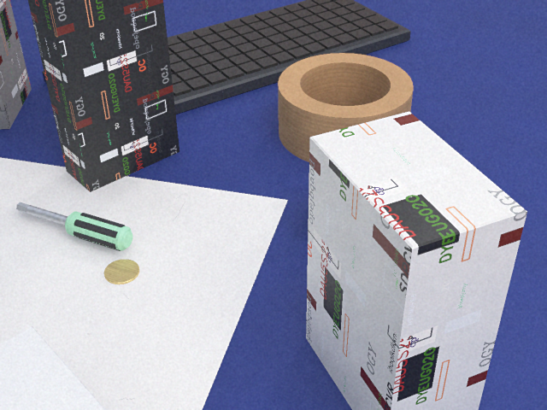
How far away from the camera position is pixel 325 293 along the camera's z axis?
1.339ft

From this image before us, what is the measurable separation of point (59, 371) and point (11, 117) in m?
0.378

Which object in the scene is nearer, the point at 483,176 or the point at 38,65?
the point at 483,176

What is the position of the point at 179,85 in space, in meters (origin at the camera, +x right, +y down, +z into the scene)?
(-0.088, -0.111, 0.687)

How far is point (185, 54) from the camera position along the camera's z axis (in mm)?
739

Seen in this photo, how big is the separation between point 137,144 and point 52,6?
0.137 metres

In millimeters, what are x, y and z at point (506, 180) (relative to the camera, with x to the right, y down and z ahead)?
(186, -19, 590)

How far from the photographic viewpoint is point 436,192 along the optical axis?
0.331m

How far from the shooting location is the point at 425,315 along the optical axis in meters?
0.332

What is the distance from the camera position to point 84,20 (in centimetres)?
51.1

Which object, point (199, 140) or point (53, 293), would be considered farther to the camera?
point (199, 140)

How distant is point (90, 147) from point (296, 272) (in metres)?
0.188

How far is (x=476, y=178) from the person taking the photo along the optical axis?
1.111ft

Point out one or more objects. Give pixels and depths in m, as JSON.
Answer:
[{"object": "box", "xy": [405, 266], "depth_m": 0.311}]

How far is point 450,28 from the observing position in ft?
2.681

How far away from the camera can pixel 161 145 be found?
610mm

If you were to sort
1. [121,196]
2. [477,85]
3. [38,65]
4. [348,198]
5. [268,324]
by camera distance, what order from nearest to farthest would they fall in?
[348,198]
[268,324]
[121,196]
[477,85]
[38,65]

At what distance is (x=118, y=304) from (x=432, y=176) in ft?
0.789
